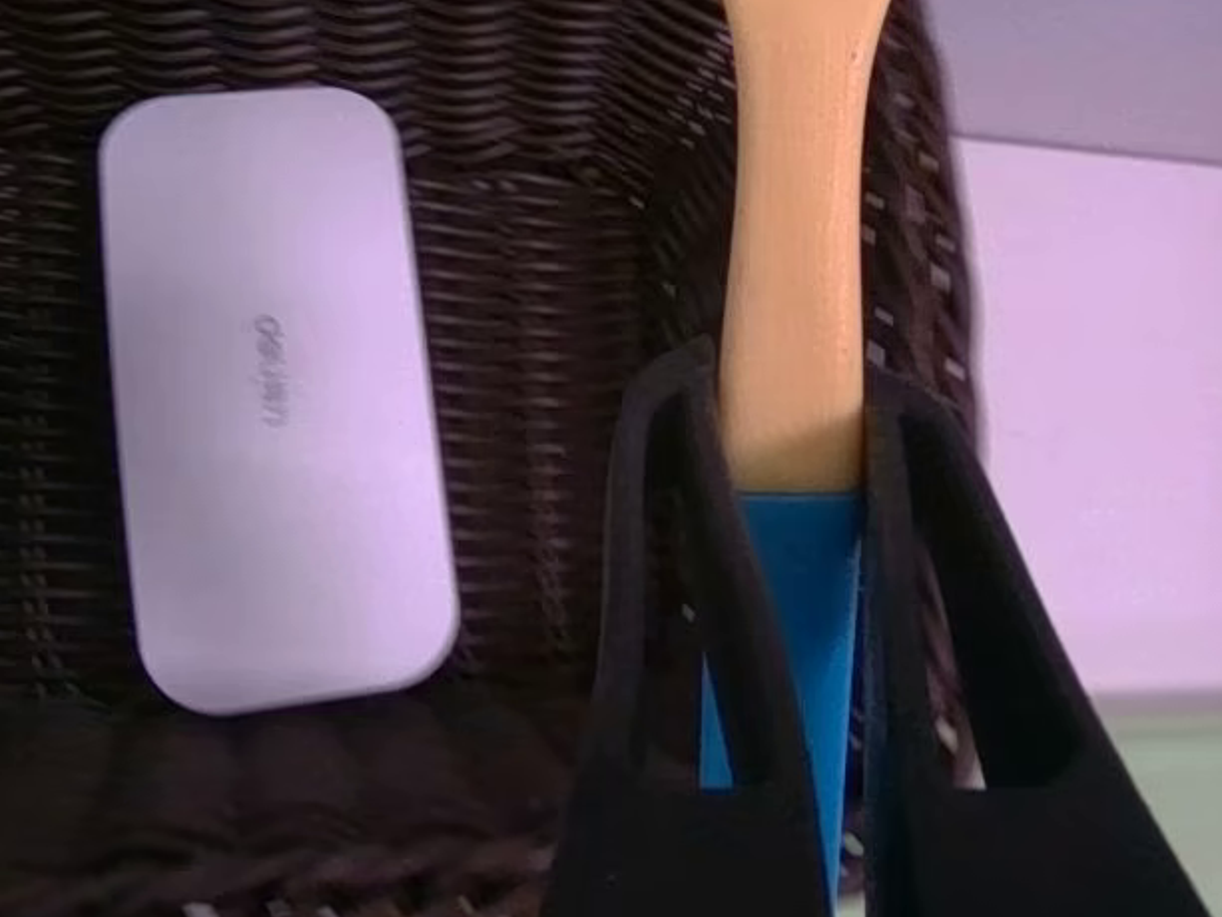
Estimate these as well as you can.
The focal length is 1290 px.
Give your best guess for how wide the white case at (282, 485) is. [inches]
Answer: Approx. 2.5 in.
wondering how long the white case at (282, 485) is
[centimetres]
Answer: Approx. 13.4 cm.
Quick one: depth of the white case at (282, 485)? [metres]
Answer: Approx. 0.262 m.
